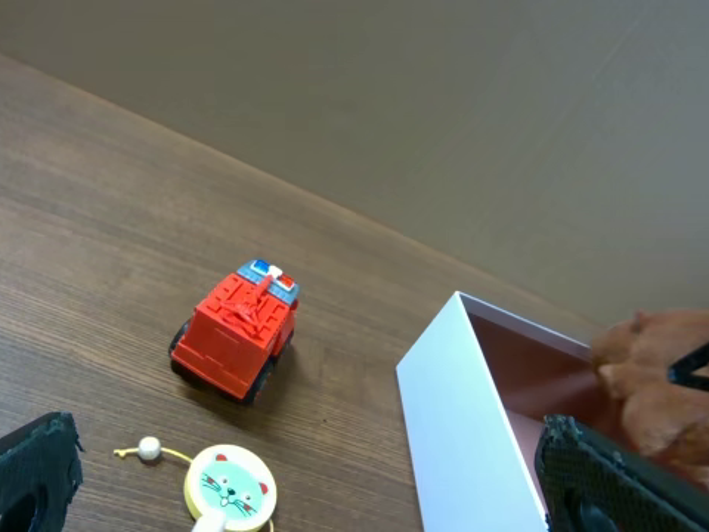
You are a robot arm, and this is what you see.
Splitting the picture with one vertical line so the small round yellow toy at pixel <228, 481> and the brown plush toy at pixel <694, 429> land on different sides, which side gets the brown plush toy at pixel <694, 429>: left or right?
right

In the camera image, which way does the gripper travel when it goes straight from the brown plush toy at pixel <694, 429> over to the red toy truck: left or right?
left

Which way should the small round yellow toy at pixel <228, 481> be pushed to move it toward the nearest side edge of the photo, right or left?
left

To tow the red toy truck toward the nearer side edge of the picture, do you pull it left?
yes

